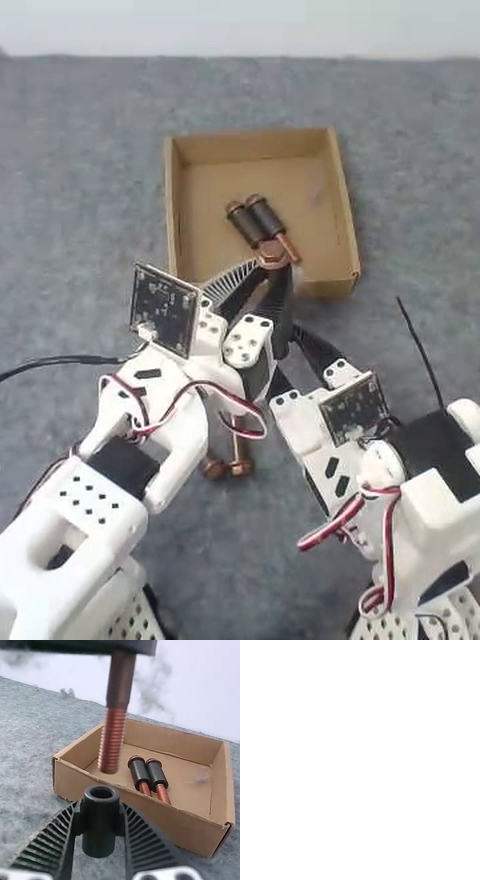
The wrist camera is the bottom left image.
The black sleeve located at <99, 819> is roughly 21 mm across.
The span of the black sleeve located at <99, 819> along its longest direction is 39 mm.
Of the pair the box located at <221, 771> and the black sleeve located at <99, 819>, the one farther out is the box.
